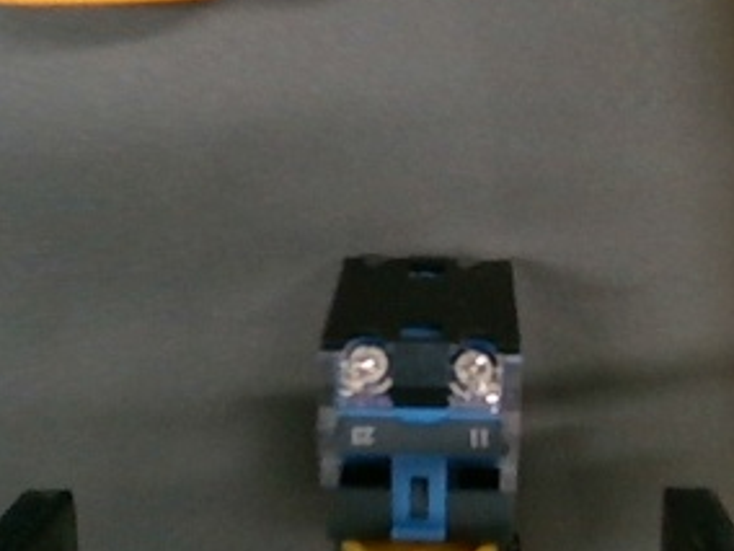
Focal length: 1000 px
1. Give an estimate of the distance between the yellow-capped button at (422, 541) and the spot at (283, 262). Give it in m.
0.052 meters
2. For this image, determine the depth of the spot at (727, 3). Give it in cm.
15.2 centimeters
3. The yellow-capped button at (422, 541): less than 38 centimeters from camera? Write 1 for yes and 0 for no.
1
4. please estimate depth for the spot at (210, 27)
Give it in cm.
16.0 centimeters
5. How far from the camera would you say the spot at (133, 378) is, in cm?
18.6 centimeters
